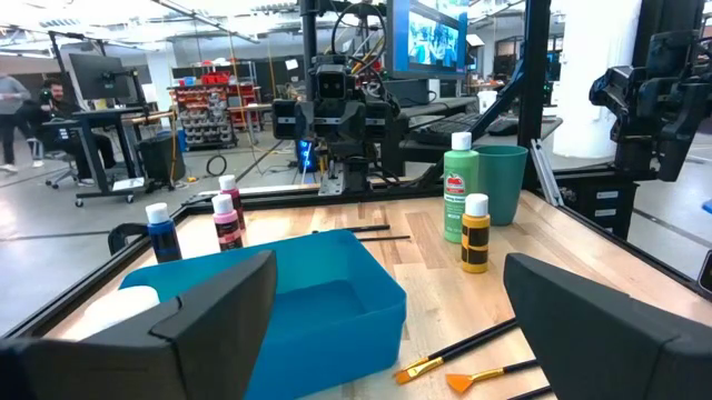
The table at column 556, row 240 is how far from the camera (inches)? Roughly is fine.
20 in
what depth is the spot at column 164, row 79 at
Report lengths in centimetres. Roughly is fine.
415 cm
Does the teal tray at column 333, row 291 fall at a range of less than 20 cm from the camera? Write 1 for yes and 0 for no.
0
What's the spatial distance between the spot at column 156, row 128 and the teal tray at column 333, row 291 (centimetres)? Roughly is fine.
389 cm
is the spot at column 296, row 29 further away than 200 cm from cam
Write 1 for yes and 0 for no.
1
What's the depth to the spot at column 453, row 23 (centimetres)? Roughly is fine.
112 cm
